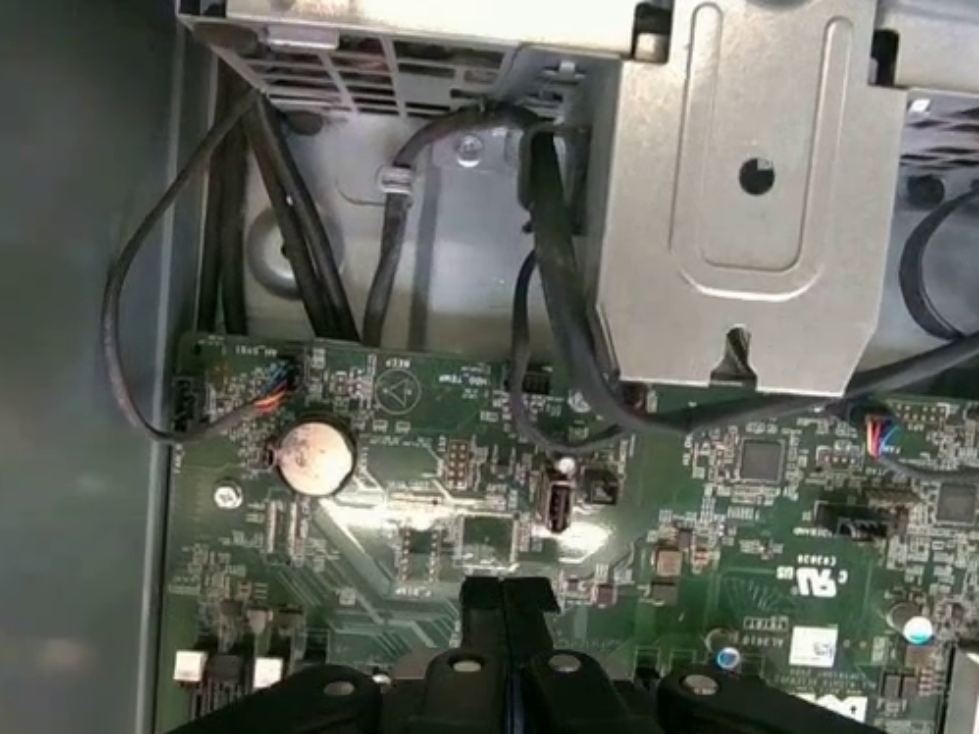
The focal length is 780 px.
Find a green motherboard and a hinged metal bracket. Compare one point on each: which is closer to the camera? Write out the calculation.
Green motherboard: pixel (758, 546), depth ≈ 22.0 cm
Hinged metal bracket: pixel (744, 183), depth ≈ 12.9 cm
Comparison: 12.9 < 22.0
Closer to the camera: hinged metal bracket
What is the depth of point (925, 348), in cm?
22.9
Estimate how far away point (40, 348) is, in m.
0.142
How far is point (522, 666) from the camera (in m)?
0.114
